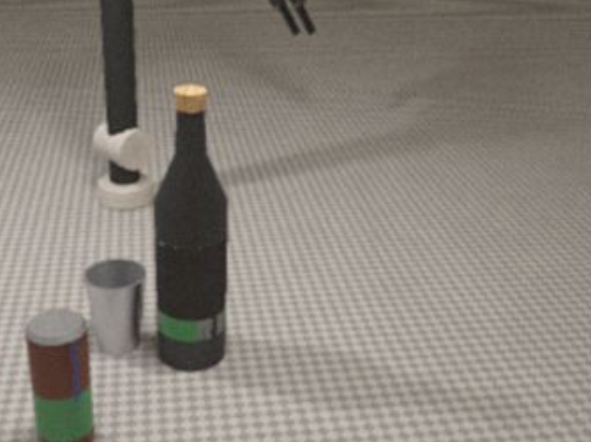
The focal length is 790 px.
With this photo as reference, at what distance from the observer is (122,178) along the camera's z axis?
117.6 centimetres

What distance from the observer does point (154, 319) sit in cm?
92.7

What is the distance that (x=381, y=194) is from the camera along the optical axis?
128.7 cm

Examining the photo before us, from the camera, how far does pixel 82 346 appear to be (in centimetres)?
67.5

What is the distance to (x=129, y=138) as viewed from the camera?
1139 mm

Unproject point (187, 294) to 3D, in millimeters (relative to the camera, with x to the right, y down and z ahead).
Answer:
(-111, 75, 799)

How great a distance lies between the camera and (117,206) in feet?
3.865

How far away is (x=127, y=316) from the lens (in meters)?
0.835

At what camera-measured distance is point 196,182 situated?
2.491 ft

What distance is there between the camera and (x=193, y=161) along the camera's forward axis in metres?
0.757
